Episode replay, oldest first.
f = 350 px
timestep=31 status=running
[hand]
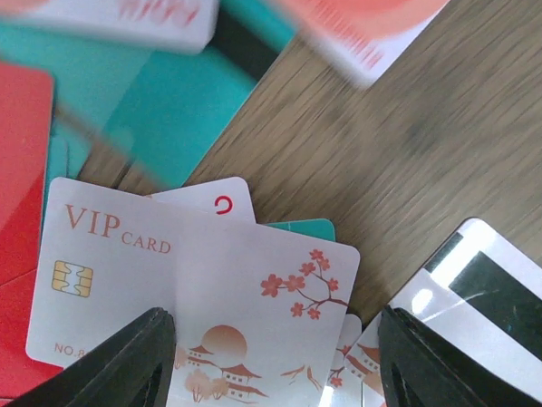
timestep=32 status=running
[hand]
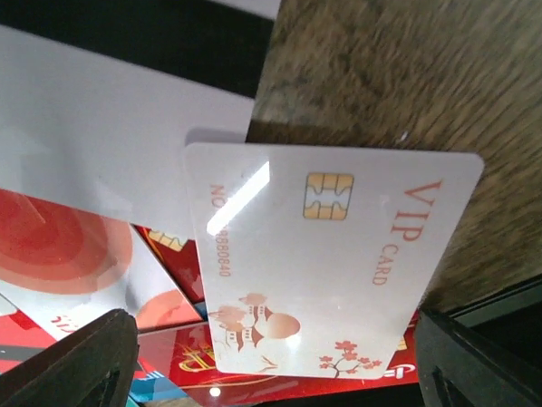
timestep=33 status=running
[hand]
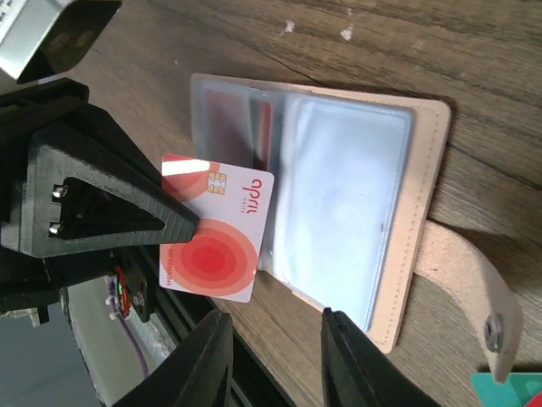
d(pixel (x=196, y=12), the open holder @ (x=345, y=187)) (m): 0.15
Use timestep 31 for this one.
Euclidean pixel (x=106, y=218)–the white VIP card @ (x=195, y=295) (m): 0.03
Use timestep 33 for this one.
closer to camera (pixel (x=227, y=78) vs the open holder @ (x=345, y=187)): open holder @ (x=345, y=187)
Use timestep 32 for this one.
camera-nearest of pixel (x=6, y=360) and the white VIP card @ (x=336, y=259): white VIP card @ (x=336, y=259)
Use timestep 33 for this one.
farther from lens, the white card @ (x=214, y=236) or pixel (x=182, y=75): pixel (x=182, y=75)
